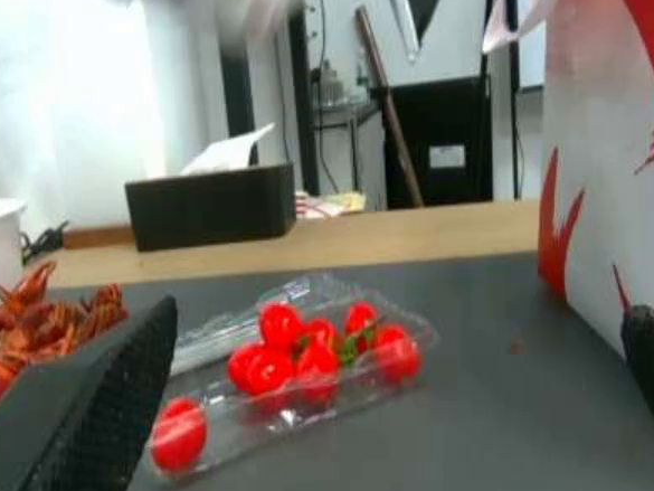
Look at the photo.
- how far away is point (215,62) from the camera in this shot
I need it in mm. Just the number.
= 1074
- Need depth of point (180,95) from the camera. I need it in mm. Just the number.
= 967
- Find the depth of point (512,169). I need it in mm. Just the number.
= 2698
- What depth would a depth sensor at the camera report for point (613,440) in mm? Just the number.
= 282
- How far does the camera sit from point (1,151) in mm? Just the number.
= 982
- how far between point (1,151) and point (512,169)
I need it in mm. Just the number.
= 2285
